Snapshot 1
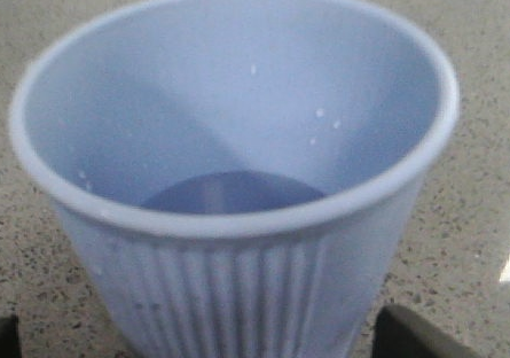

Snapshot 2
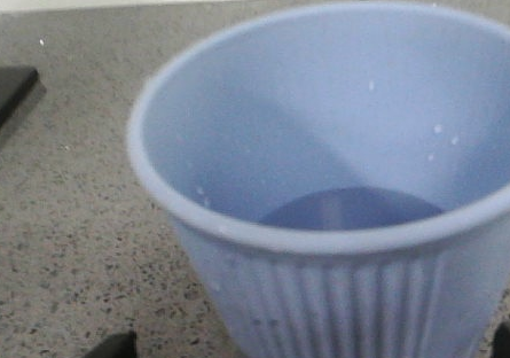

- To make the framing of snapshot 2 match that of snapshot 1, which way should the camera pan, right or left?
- right
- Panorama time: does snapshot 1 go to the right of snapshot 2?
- yes
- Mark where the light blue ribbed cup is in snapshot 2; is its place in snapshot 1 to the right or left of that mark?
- left
